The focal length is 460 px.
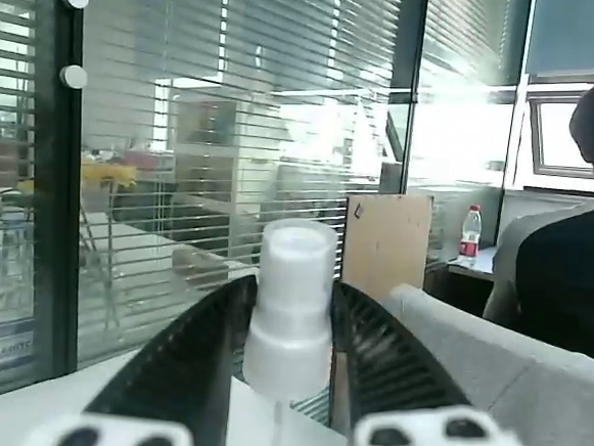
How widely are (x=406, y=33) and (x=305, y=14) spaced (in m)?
0.385

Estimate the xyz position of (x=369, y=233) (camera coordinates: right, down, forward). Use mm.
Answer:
(167, 25, 1052)

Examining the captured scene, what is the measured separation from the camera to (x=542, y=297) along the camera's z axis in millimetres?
803

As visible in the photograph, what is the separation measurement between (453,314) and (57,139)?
54.0 centimetres

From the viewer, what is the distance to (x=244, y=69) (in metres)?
0.819

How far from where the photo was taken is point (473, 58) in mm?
1475

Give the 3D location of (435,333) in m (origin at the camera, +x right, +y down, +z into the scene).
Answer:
(0.153, 0.123, 0.509)

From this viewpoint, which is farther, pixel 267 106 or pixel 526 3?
pixel 526 3

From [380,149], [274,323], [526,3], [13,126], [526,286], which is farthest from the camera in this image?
[526,3]

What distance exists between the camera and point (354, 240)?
101.5 centimetres

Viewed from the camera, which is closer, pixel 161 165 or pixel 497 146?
pixel 161 165

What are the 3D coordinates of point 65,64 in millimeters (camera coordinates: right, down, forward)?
(-293, -201, 593)

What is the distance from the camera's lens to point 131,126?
68.9cm

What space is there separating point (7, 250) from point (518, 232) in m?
0.828

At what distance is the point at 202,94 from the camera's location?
770mm

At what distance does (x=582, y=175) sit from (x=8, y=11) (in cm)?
193.9

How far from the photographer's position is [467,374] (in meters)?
0.479

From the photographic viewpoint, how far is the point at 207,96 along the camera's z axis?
0.778 meters

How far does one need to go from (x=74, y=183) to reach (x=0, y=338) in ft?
0.752

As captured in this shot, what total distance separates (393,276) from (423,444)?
3.611 ft

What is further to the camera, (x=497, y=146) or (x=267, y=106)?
(x=497, y=146)

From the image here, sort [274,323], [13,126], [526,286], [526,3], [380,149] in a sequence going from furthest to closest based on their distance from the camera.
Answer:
[526,3] > [380,149] > [526,286] > [13,126] > [274,323]

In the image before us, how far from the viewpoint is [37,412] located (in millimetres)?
600
